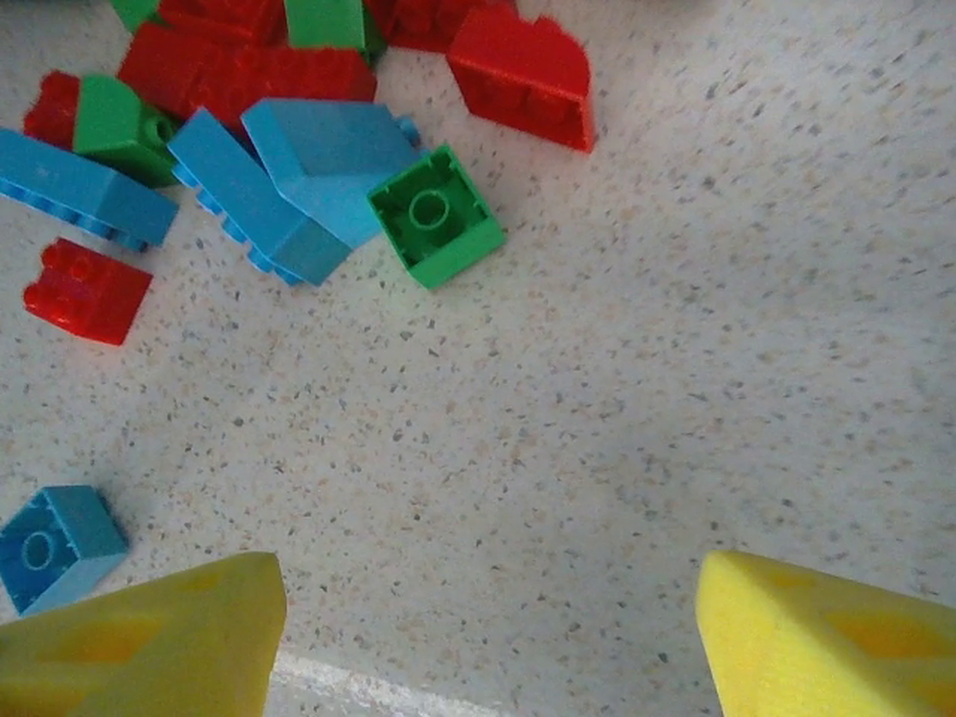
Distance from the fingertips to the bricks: 12.9 centimetres.
